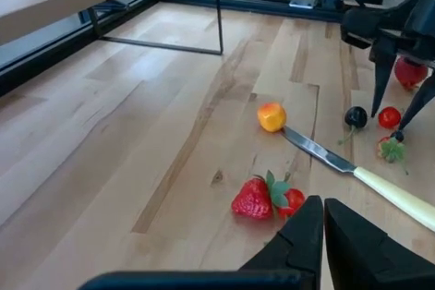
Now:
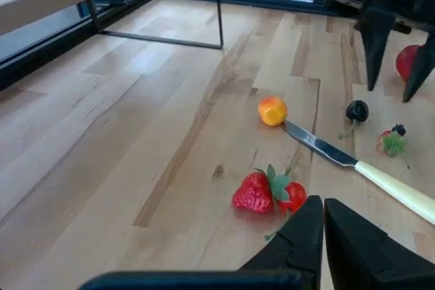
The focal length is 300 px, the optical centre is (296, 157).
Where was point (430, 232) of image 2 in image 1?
[429, 238]
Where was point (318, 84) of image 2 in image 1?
[317, 90]
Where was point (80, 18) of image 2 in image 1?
[81, 23]
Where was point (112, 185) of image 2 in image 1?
[111, 190]
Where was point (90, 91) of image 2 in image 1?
[90, 97]
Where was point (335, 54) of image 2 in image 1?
[334, 60]
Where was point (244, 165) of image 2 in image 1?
[243, 171]
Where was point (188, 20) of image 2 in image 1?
[188, 26]
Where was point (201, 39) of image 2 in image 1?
[201, 45]
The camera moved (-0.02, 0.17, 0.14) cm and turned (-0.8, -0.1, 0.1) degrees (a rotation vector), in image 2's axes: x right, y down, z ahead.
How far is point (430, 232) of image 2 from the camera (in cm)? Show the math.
Same point in image 1: (429, 238)
Lens distortion: small
Without the rotation = (429, 238) rotated by (0.8, 0.1, -0.1) degrees = (429, 233)
Parallax in x = 429 - 430 = -1 px, too small to triangulate
Depth ~ 24.3 cm
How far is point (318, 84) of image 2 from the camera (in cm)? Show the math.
Same point in image 1: (317, 90)
Lens distortion: small
Without the rotation = (317, 90) rotated by (0.8, 0.1, -0.1) degrees = (317, 86)
Parallax in y = 86 - 84 = 2 px, too small to triangulate
Depth ~ 40.5 cm
